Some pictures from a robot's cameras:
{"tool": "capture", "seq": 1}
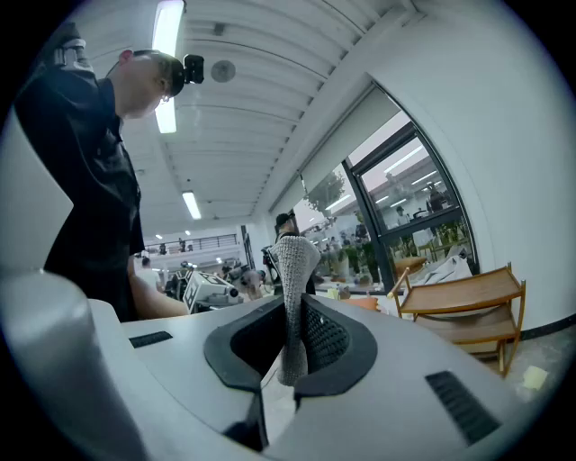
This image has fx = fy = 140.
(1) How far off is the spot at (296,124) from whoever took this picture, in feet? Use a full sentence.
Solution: The distance between the lens and the spot at (296,124) is 5.5 ft.
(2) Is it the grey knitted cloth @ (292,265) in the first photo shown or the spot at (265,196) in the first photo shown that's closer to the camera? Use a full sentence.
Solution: Between the grey knitted cloth @ (292,265) in the first photo shown and the spot at (265,196) in the first photo shown, the one more in the foreground is the grey knitted cloth @ (292,265) in the first photo shown.
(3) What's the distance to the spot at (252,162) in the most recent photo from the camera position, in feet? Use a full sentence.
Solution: The spot at (252,162) in the most recent photo is at a depth of 7.3 ft.
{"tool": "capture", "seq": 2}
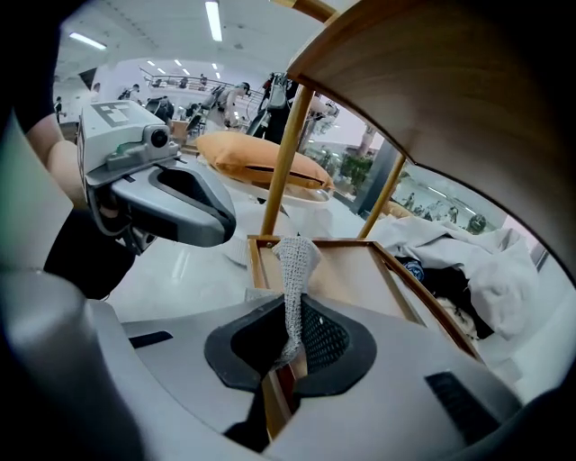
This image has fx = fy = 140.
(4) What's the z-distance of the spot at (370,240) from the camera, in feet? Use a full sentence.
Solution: The depth of the spot at (370,240) is 1.0 ft.
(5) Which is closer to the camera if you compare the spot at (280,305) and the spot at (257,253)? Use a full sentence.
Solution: Looking at the spot at (280,305) and the spot at (257,253), what sits nearer the lens is the spot at (280,305).
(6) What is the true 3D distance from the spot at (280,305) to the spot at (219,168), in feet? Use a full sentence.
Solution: The vector from the spot at (280,305) to the spot at (219,168) has a length of 1.0 ft.
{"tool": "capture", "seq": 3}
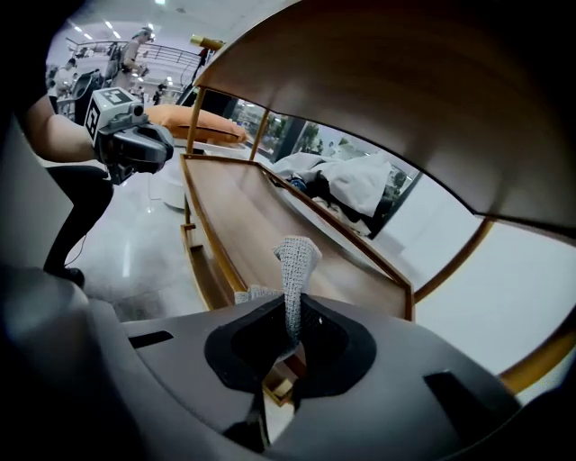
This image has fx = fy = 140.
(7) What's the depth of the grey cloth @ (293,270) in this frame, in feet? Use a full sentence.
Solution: The grey cloth @ (293,270) is at a depth of 0.3 ft.
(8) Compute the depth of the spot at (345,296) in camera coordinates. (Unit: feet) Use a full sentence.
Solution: The spot at (345,296) lies at roughly 0.6 ft from the camera.
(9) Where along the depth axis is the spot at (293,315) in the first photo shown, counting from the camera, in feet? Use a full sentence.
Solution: The spot at (293,315) in the first photo shown lies at roughly 0.3 ft from the camera.
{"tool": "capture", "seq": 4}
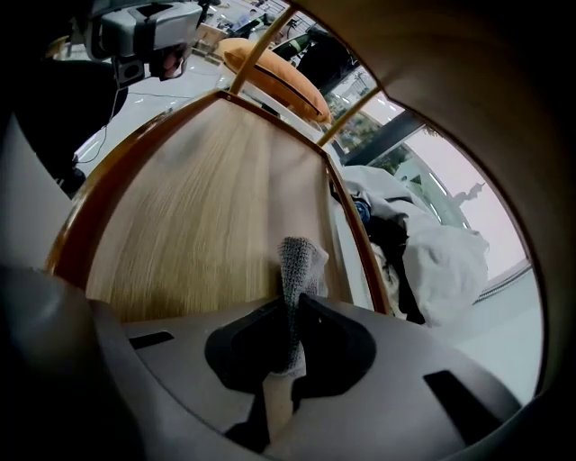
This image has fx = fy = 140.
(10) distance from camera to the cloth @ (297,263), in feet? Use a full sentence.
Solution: The range from the camera to the cloth @ (297,263) is 0.3 ft.
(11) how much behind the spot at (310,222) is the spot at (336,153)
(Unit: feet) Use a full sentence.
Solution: Measured from the camera, the spot at (336,153) sits behind the spot at (310,222) by 2.3 ft.
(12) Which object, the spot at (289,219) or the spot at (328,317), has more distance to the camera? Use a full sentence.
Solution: Between the spot at (328,317) and the spot at (289,219), the one that lies farther from the camera is the spot at (289,219).
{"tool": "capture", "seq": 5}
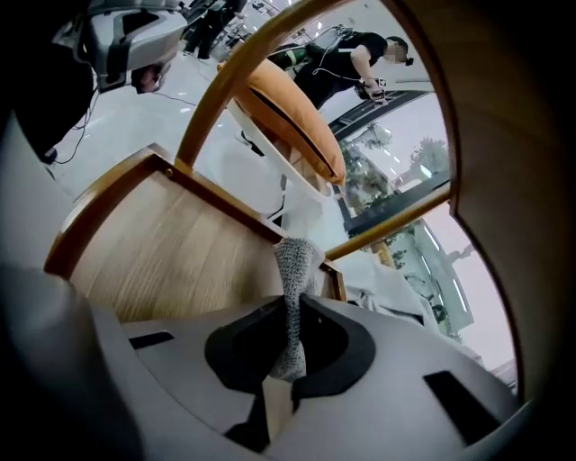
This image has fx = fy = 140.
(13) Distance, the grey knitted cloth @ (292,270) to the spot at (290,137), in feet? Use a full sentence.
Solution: The Euclidean distance from the grey knitted cloth @ (292,270) to the spot at (290,137) measures 1.1 ft.
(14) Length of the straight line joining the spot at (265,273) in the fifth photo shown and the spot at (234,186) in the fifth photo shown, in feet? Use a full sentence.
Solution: distance from the spot at (265,273) in the fifth photo shown to the spot at (234,186) in the fifth photo shown is roughly 1.6 ft
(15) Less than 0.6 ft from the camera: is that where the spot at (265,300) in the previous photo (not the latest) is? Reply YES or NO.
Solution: YES.
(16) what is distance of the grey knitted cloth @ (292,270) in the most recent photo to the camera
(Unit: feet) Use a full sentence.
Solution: Seen from the camera, the grey knitted cloth @ (292,270) in the most recent photo lies at a depth of 0.3 ft.
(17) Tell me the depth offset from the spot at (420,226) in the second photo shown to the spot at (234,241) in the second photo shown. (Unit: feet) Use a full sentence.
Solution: Subtracting the depth of the spot at (420,226) in the second photo shown from that of the spot at (234,241) in the second photo shown gives 0.8 ft.
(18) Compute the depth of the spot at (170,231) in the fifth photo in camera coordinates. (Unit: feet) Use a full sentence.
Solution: Relative to the camera, the spot at (170,231) in the fifth photo sits at a depth of 0.3 ft.
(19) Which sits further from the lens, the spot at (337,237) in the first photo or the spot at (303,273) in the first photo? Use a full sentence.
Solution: Out of the spot at (303,273) in the first photo and the spot at (337,237) in the first photo, the one further from the camera is the spot at (337,237) in the first photo.
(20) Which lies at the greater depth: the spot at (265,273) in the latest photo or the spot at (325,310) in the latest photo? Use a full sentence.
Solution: Ranking the spot at (265,273) in the latest photo and the spot at (325,310) in the latest photo by depth, the farther comes out as the spot at (265,273) in the latest photo.
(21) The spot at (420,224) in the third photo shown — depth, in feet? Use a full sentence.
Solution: In camera coordinates, the spot at (420,224) in the third photo shown has a depth of 1.0 ft.
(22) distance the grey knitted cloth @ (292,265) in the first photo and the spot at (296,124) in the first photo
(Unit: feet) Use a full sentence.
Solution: A straight line from the grey knitted cloth @ (292,265) in the first photo to the spot at (296,124) in the first photo would be 7.3 ft long.
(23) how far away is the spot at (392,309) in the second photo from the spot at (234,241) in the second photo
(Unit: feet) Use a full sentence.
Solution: Measured point to point, the spot at (234,241) in the second photo and the spot at (392,309) in the second photo are 2.0 ft apart.
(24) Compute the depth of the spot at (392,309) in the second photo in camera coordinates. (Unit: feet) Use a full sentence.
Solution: The image puts the spot at (392,309) in the second photo at a depth of 0.6 ft.
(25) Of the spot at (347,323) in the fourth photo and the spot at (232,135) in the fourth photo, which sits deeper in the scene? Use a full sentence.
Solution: Depth comparison of the spot at (347,323) in the fourth photo and the spot at (232,135) in the fourth photo: the farther is the spot at (232,135) in the fourth photo.
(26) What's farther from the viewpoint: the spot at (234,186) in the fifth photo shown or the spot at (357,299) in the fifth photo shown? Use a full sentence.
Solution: Seen from the camera, of the spot at (234,186) in the fifth photo shown and the spot at (357,299) in the fifth photo shown the further one is the spot at (234,186) in the fifth photo shown.
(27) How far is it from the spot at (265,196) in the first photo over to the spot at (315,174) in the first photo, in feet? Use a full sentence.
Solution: The direct distance between the spot at (265,196) in the first photo and the spot at (315,174) in the first photo works out to 4.9 ft.
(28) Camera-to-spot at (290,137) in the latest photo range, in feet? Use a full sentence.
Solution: The estimated depth of the spot at (290,137) in the latest photo from the camera is 1.0 ft.
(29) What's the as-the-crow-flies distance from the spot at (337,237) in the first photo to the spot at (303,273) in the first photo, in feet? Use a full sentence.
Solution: The spot at (303,273) in the first photo lies at a distance from the spot at (337,237) in the first photo of about 6.4 ft.
